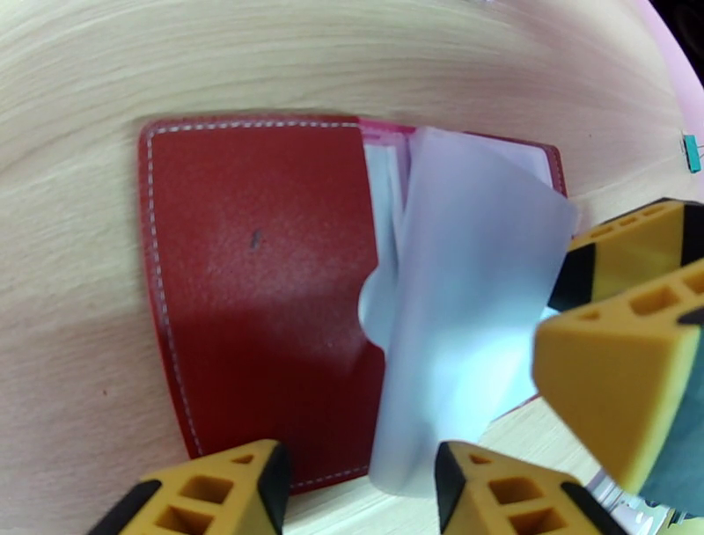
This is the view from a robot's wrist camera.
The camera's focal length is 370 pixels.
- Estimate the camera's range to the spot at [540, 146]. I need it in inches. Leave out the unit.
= 5.3
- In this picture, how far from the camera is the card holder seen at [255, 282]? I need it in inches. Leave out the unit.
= 3.4
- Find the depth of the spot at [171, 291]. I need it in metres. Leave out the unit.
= 0.079
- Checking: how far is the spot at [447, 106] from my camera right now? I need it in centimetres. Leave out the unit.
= 11.8
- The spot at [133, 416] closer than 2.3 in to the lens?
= No.
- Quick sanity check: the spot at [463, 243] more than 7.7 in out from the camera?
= No.
